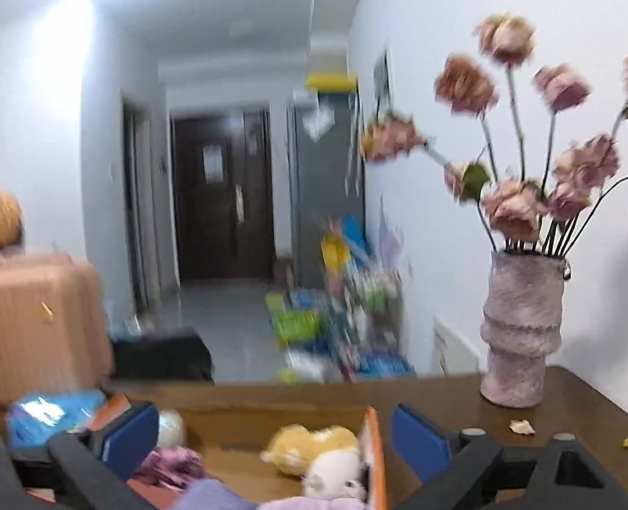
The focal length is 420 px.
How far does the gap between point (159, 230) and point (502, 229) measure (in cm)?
421.1

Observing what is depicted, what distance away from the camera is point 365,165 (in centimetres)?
298.7

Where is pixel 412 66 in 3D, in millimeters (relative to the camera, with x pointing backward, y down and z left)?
(-1705, -852, -449)

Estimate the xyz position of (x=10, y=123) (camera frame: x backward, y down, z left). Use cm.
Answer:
(-238.3, -106.7, 217.9)

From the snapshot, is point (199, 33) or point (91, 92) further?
point (199, 33)

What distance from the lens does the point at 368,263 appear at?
2.37m

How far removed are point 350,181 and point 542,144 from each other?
7.512ft

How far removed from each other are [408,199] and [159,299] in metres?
3.07

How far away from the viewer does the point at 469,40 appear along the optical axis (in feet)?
3.65

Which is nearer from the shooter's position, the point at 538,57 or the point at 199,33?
the point at 538,57

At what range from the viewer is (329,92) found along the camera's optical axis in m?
3.04

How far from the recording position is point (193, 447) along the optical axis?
488mm

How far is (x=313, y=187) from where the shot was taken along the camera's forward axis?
10.088ft

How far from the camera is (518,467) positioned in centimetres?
7.8

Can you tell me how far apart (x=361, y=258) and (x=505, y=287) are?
1962 millimetres

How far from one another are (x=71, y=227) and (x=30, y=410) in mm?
2466

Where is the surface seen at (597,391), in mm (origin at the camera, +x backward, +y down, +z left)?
(-602, 224, -524)

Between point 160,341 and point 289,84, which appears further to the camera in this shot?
point 289,84

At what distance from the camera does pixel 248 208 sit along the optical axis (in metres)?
4.73

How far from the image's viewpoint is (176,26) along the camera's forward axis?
324.8 centimetres

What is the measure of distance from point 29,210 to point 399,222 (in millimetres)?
2474

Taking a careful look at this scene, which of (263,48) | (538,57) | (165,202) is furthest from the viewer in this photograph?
(165,202)

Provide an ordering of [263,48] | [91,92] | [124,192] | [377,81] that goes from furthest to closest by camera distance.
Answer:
[263,48] > [124,192] > [91,92] > [377,81]
